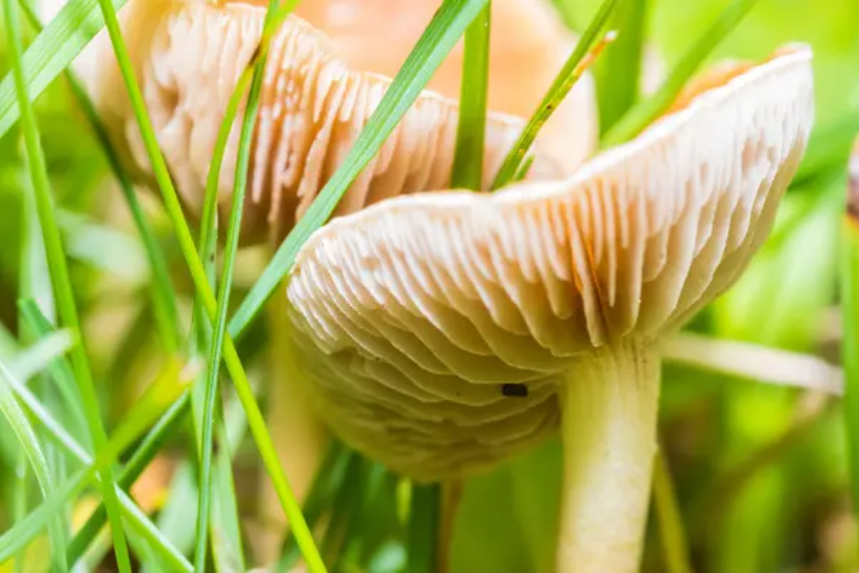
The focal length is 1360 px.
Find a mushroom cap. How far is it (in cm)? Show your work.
Pixel: (536, 278)
Opposite edges: (312, 398), (811, 123)
Size in the image = sqrt((811 - 312)**2 + (398 - 123)**2) = 570 px
Physical size ~ 3.8 cm
Depth = focal length * physical size / size in the image = 1360 * 3.8 / 570 = 9.1 cm
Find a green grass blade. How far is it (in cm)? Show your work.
Pixel: (219, 318)
Opposite edges: (198, 567), (258, 73)
Size in the image = sqrt((258 - 198)**2 + (567 - 73)**2) = 498 px
Physical size ~ 3.4 cm
Depth = focal length * physical size / size in the image = 1360 * 3.4 / 498 = 9.3 cm
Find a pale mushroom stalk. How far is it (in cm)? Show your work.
Pixel: (609, 456)
Opposite edges: (594, 570), (620, 344)
Size in the image = sqrt((620 - 594)**2 + (570 - 344)**2) = 227 px
Physical size ~ 1.7 cm
Depth = focal length * physical size / size in the image = 1360 * 1.7 / 227 = 10.2 cm
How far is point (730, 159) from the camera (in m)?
0.085
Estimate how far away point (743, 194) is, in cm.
8.9
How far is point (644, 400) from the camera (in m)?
0.102
